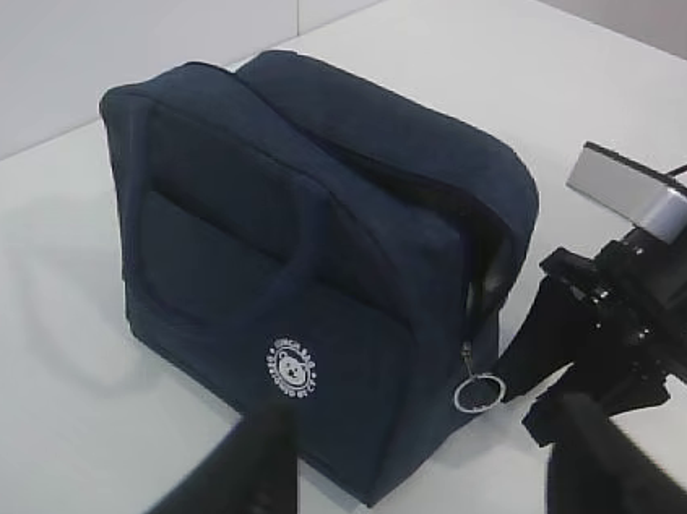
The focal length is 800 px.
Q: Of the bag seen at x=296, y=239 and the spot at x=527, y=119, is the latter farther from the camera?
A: yes
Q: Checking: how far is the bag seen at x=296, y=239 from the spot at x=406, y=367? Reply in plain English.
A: The bag seen at x=296, y=239 and the spot at x=406, y=367 are 8.4 cm apart.
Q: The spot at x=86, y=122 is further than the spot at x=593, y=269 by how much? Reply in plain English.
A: The depth of the spot at x=86, y=122 exceeds that of the spot at x=593, y=269 by 33.0 cm.
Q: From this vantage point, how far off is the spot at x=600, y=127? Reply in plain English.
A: The spot at x=600, y=127 sits 76.1 cm from the camera.
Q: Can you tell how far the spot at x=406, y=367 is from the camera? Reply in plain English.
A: Relative to the camera, the spot at x=406, y=367 sits at a depth of 39.6 cm.
